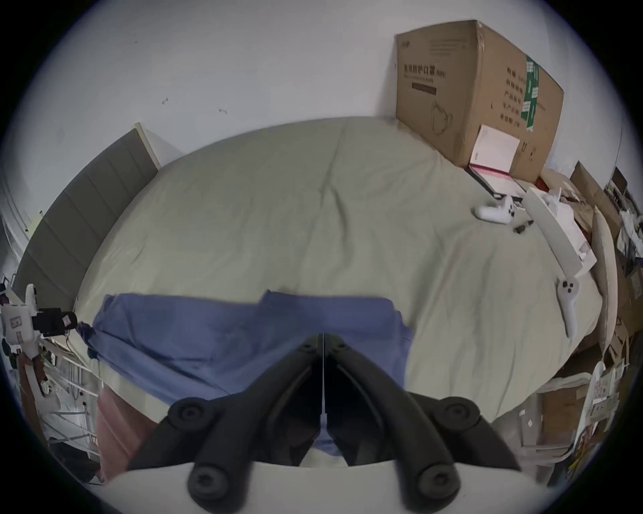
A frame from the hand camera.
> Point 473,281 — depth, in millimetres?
Roughly 232 millimetres.
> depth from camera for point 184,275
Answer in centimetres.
Roughly 29.6 centimetres.
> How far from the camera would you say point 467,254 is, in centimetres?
Roughly 26.2 centimetres.
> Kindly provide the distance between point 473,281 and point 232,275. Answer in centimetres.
Roughly 38.2 centimetres.
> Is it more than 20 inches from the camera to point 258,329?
No.
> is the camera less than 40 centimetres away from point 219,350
Yes.
